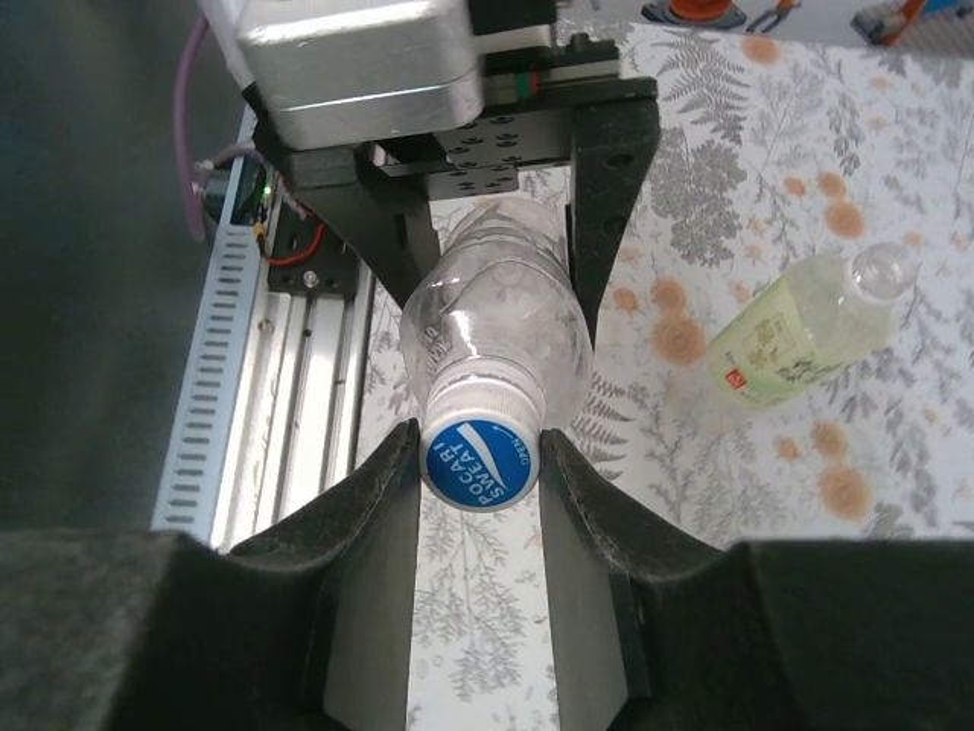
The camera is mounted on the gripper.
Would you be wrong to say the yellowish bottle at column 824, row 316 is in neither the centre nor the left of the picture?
no

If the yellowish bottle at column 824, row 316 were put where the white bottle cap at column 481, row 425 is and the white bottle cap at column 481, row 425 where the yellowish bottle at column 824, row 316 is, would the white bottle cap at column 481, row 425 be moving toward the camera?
no

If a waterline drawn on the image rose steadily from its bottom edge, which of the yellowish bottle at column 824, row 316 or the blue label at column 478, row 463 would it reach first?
the blue label

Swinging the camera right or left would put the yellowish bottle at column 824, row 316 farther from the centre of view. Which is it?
left

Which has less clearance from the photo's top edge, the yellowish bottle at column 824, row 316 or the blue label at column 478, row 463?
the yellowish bottle

